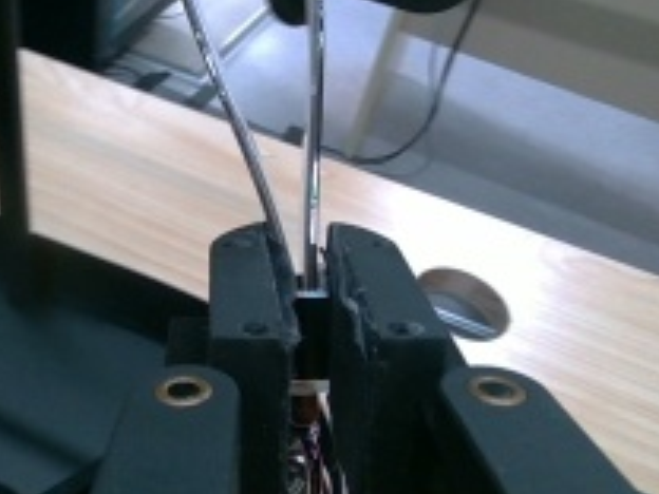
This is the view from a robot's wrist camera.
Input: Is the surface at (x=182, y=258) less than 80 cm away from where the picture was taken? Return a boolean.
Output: true
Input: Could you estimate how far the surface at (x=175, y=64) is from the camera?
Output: ~175.8 cm
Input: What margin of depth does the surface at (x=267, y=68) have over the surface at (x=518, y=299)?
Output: ~153.0 cm
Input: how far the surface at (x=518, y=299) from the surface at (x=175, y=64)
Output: ~155.8 cm
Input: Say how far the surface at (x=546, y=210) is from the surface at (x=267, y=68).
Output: ~81.7 cm
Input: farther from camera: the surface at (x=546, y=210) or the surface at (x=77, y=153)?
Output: the surface at (x=546, y=210)
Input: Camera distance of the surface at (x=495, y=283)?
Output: ~37.6 cm
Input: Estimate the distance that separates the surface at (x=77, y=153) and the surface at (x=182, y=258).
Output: ~9.6 cm
